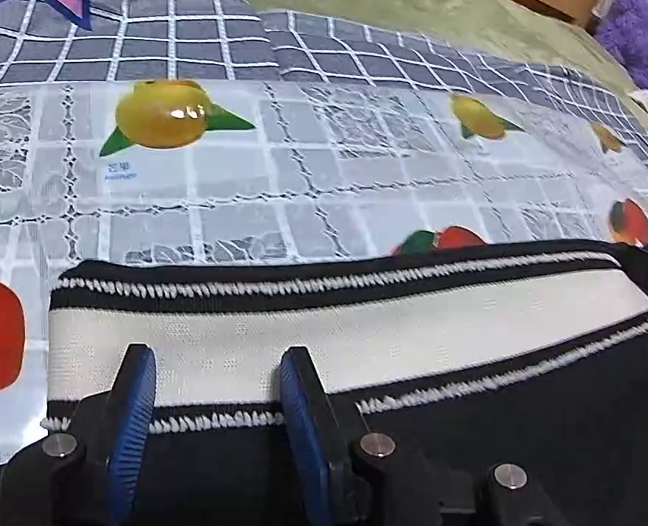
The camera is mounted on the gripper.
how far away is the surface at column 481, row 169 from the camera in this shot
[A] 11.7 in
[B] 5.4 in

A

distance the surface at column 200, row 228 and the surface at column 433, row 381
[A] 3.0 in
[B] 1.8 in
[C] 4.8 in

C

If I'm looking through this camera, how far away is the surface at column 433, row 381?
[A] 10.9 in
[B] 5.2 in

B

